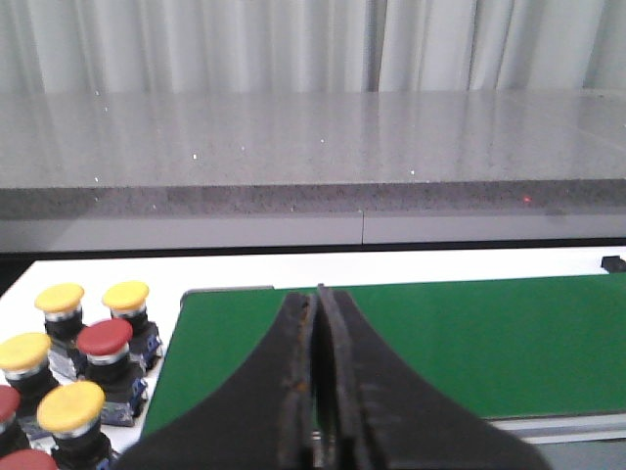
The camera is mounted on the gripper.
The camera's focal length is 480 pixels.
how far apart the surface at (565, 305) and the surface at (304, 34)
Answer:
87.6 cm
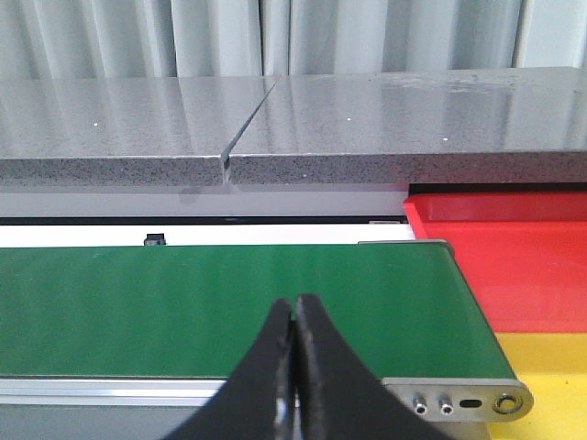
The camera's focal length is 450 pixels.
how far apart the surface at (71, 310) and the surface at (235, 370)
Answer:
28.1 cm
